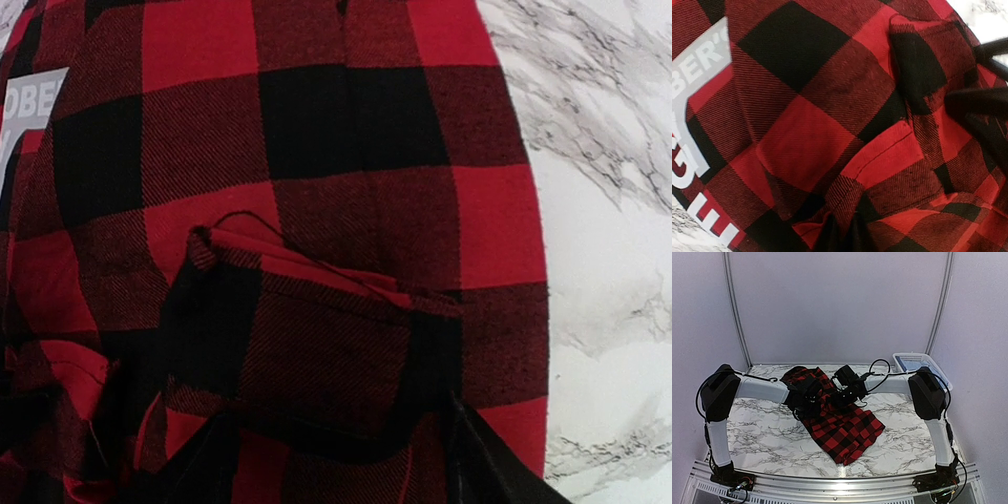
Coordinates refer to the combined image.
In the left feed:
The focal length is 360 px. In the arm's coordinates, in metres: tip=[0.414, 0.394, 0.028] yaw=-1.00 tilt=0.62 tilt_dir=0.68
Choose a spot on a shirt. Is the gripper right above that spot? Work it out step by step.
Shirt: pixel (315, 137)
Going straight down, the gripper lands at: (330, 432)
Offset right in the image ≈ -0.003 m
Offset up in the image ≈ 0.085 m
Image right, in the arm's axes = (cos(yaw), sin(yaw)) = (cos(-1.00), sin(-1.00)) = (0.540, -0.841)
Image up, in the arm's axes = (-sin(yaw), cos(yaw)) = (0.841, 0.540)
Move = offset right × image right + offset up × image up = -0.003 × (0.540, -0.841) + 0.085 × (0.841, 0.540) = (0.070, 0.048) m
New position = tip + move = (0.414, 0.394) + (0.070, 0.048) = (0.484, 0.442) m
Length of the move = √(0.070² + 0.048²) = 0.085 m
Lined up (within 0.02 m)? 0.085 ≥ 0.02, so no
